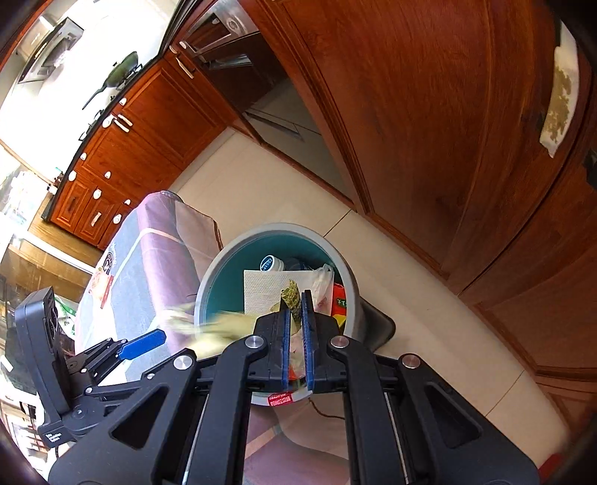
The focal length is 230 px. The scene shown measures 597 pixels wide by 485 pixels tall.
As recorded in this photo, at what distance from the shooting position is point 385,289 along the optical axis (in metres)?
0.611

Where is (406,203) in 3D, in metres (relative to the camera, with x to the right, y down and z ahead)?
(0.197, -0.066, 0.369)

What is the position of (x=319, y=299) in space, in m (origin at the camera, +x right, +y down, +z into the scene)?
(0.032, 0.078, 0.295)

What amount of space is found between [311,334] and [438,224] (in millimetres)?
332

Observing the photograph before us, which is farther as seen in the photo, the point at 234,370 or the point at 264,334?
the point at 264,334

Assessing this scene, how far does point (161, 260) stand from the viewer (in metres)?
0.355

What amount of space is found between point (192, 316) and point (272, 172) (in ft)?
2.706

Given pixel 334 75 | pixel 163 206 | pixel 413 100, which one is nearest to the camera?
pixel 413 100

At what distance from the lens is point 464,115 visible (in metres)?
0.132

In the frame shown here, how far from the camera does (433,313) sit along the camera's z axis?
1.702ft

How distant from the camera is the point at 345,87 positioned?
237mm

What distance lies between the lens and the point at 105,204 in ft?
3.580

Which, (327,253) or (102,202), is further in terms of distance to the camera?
(102,202)

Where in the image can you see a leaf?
(291, 299)

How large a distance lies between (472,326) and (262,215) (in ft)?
2.802

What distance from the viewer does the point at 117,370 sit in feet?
0.908

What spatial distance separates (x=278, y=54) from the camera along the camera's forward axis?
250 millimetres

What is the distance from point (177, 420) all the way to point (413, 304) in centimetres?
64.0
